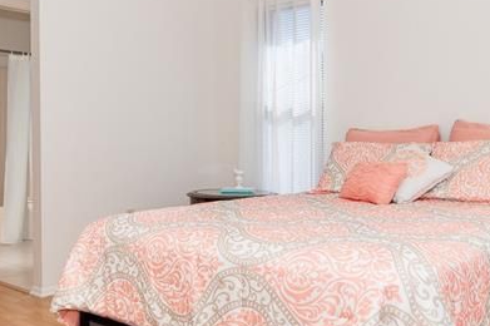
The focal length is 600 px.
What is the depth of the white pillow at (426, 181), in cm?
316.8
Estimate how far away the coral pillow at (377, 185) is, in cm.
319.3
